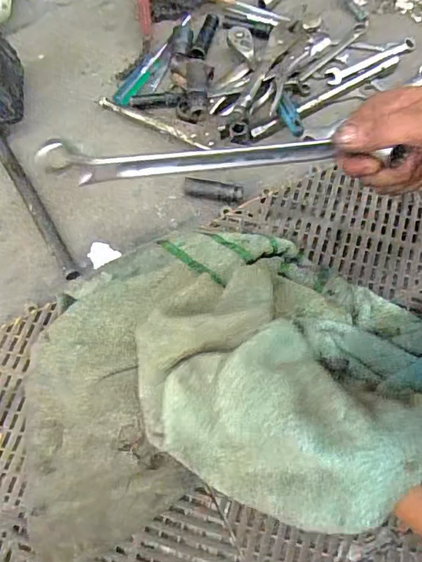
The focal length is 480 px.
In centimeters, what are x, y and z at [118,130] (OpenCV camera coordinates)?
(-13.0, -21.5, 69.4)

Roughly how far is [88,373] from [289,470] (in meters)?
0.22

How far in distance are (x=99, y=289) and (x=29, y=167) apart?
28.5cm

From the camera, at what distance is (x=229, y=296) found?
1.538ft

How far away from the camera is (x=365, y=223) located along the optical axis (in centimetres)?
59.7

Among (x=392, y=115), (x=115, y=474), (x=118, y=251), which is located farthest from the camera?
(x=118, y=251)

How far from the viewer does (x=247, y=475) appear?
0.41 meters

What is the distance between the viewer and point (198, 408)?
0.41 metres

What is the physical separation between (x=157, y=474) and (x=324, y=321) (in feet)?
0.75

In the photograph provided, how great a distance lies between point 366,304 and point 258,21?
0.48 meters

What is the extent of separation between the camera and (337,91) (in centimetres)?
67.2

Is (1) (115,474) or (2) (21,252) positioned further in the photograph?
(2) (21,252)

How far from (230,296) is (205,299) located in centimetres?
2.5

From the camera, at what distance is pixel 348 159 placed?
35.2cm

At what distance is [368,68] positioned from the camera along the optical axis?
2.234ft

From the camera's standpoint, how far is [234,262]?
0.51m

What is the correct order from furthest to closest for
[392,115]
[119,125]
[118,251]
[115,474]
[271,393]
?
[119,125] > [118,251] > [115,474] > [271,393] > [392,115]

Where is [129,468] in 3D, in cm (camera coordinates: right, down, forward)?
(-8.1, 19.3, 49.0)

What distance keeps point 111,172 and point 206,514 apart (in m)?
0.36

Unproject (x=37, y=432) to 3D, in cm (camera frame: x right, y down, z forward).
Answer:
(-18.5, 16.5, 52.3)

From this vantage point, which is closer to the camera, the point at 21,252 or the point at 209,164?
the point at 209,164

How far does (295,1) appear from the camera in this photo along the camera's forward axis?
73.0 centimetres
